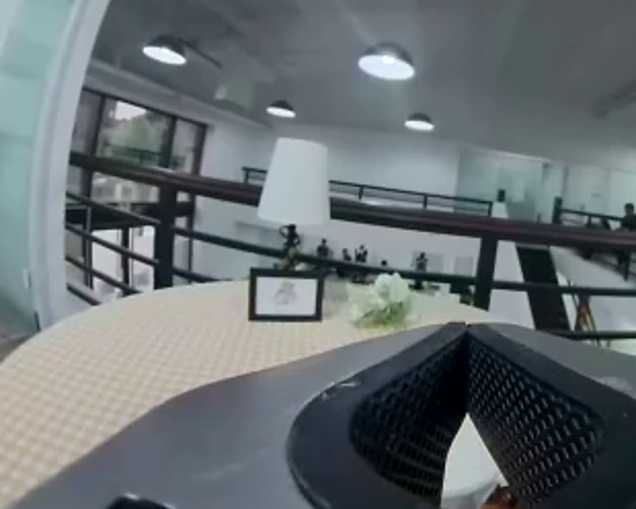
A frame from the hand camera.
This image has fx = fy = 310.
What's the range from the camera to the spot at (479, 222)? approx. 35.9 in
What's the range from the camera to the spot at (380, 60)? approx. 88.8 in
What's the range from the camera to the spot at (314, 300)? approx. 27.1 in
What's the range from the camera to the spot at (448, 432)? approx. 3.7 in
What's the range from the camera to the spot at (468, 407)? approx. 4.0 in
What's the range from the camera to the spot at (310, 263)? approx. 45.0 in
